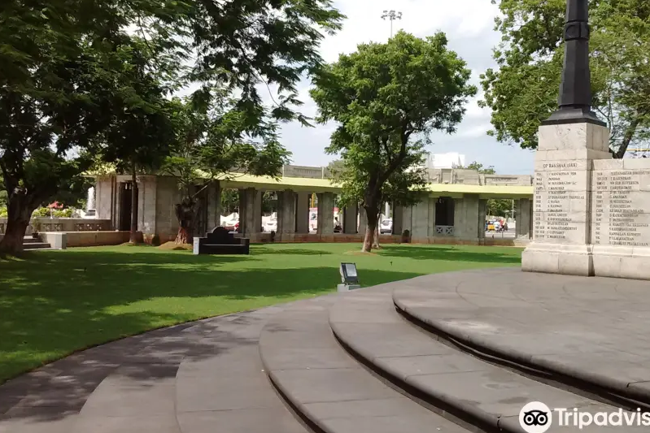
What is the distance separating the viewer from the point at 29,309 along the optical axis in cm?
1042

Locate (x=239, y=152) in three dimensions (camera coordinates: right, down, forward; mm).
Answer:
(-4257, -3207, 29802)

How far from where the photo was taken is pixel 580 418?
3709mm

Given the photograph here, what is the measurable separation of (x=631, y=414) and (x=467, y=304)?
3981 millimetres

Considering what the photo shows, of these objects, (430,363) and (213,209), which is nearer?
(430,363)

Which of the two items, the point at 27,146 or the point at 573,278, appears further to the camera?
the point at 27,146

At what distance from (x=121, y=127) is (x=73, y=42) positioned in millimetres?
10117

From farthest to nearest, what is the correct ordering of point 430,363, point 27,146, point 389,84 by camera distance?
point 389,84
point 27,146
point 430,363

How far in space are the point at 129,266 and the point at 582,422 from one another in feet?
58.6

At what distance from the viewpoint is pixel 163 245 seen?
31303mm

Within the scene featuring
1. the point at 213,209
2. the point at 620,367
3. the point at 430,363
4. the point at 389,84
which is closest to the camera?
the point at 620,367

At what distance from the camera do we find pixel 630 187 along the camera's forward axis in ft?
35.3

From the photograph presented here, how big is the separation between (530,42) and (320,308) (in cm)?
2162

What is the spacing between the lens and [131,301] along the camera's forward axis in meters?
11.7

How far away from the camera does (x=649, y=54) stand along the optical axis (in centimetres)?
2097

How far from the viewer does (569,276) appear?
435 inches

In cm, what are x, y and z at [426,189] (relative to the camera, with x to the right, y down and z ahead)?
(710, -187, 4148)

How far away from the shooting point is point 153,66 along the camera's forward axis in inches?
892

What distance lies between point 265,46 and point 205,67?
157 centimetres

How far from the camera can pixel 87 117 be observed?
20385 millimetres

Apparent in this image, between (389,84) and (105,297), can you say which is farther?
(389,84)

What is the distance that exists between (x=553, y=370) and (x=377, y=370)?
1567 mm

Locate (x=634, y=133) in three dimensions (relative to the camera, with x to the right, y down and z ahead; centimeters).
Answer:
(1142, -306, 2179)
